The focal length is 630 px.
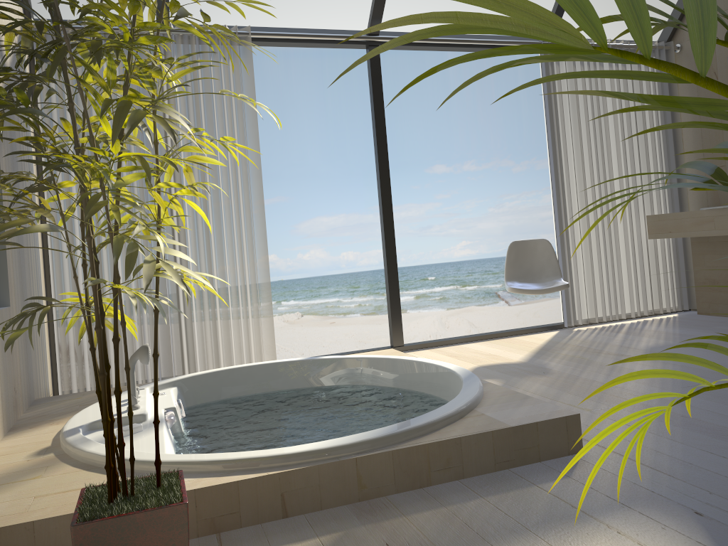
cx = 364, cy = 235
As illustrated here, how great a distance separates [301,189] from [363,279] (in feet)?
8.34

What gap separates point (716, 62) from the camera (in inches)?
181

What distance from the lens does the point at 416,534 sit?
1541 millimetres

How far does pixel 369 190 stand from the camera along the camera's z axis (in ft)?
48.3

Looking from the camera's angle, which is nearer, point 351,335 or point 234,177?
point 234,177

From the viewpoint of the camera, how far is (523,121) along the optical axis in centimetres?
1494

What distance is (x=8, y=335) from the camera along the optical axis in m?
2.51

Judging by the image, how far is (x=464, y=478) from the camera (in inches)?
73.9

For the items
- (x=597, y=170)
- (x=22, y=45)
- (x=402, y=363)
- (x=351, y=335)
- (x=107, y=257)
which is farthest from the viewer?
(x=351, y=335)

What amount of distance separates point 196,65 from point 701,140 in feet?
12.2

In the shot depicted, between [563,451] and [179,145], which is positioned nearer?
[563,451]

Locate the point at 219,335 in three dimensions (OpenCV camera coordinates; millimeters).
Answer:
(-844, 583, 3671)

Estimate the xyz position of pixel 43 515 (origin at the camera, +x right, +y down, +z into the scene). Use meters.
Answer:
(-0.78, 0.68, 1.53)

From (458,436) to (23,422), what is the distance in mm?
1769

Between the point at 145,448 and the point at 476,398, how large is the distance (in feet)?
3.68

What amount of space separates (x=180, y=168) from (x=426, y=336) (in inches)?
462

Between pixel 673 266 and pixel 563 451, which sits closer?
pixel 563 451

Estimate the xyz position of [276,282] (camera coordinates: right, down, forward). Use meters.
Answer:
(-1.97, 1.07, 14.25)

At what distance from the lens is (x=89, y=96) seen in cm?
110

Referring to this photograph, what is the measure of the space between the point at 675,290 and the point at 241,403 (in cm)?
349

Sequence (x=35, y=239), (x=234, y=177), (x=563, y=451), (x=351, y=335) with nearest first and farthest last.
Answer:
(x=563, y=451) < (x=35, y=239) < (x=234, y=177) < (x=351, y=335)

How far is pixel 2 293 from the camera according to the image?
102 inches

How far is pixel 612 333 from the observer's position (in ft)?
13.9
